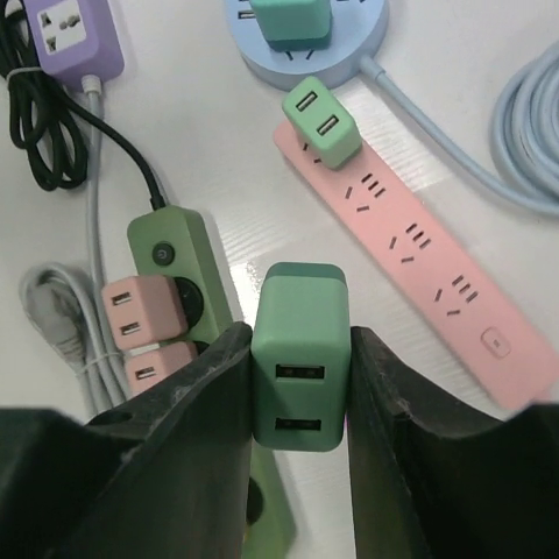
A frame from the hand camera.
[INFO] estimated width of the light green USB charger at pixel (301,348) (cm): 2.4
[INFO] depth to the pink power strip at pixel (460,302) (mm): 273
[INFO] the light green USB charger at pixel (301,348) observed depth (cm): 11.3
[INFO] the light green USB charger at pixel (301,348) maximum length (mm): 54
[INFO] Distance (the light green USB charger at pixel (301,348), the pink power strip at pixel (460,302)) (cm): 18.5
